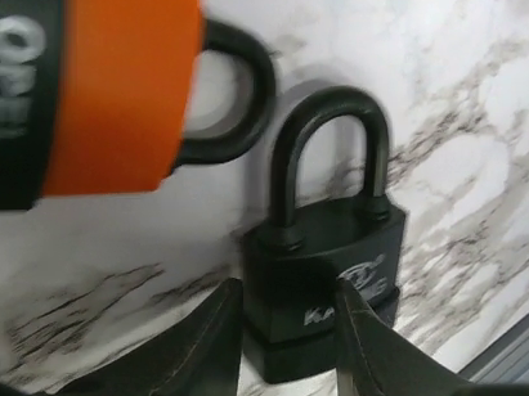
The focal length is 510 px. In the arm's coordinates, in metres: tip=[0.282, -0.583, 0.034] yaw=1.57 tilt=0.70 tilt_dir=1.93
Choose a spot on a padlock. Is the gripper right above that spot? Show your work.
Padlock: pixel (314, 244)
Going straight down, the gripper lands at: (287, 289)
Offset right in the image ≈ 0.006 m
Offset up in the image ≈ 0.017 m
Image right, in the arm's axes = (cos(yaw), sin(yaw)) = (cos(1.57), sin(1.57)) = (0.001, 1.000)
Image up, in the arm's axes = (-sin(yaw), cos(yaw)) = (-1.000, 0.001)
Move = offset right × image right + offset up × image up = 0.006 × (0.001, 1.000) + 0.017 × (-1.000, 0.001) = (-0.017, 0.006) m
New position = tip + move = (0.282, -0.583) + (-0.017, 0.006) = (0.265, -0.577) m
Distance to move = √((-0.017)² + 0.006²) = 0.018 m
Lined up (within 0.02 m)? 0.018 < 0.02, so yes
